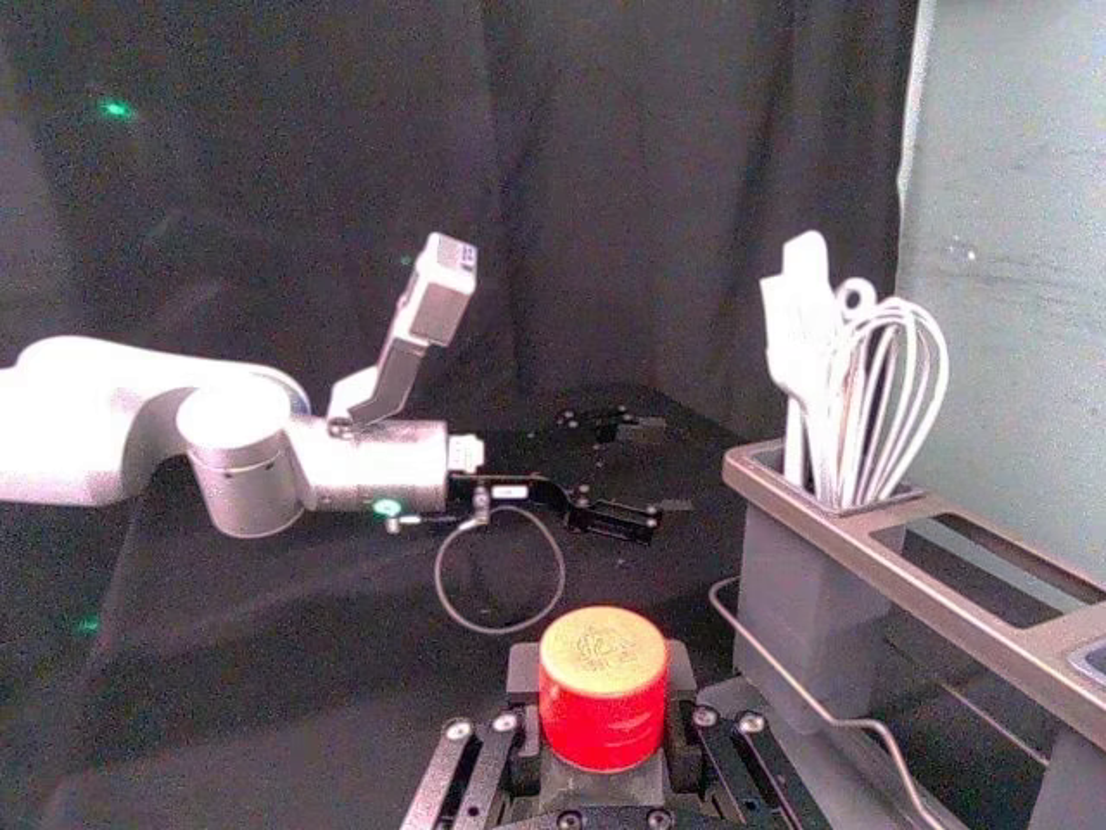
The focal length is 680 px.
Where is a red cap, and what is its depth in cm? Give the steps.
Pixel: (605, 656)
Edges: (603, 607), (603, 772)
Apparent span = 772 - 607 = 165 px
Actual span: about 3.0 cm
Distance = focal length * actual span / apparent span = 680 * 3.0 / 165 = 12.4 cm
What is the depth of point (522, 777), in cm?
12.8
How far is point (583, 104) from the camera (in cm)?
77.3
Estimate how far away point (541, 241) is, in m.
0.820
